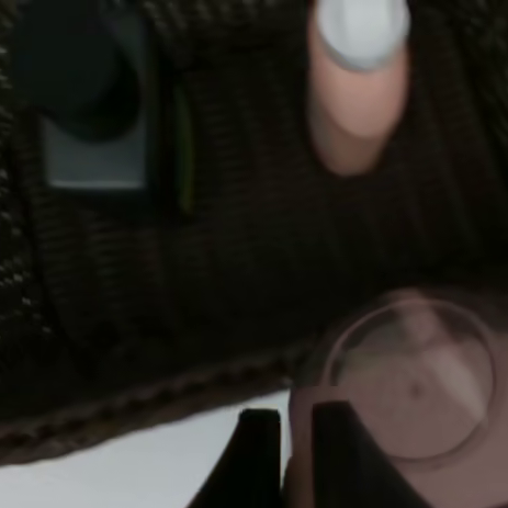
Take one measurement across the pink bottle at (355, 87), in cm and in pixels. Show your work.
Actual size ≈ 3.3 cm
Edge pixels: (311, 87), (407, 87)
Size in the image = 407 − 311 = 96 px
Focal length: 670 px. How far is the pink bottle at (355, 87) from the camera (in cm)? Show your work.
Depth = focal length × actual size / size in the image = 670 × 3.3 / 96 = 23.0 cm
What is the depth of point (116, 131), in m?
0.216
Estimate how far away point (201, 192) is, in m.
0.329
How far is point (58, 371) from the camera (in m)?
0.302
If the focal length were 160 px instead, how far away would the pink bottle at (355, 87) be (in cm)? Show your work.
Depth = focal length × actual size / size in the image = 160 × 3.3 / 96 = 5.5 cm
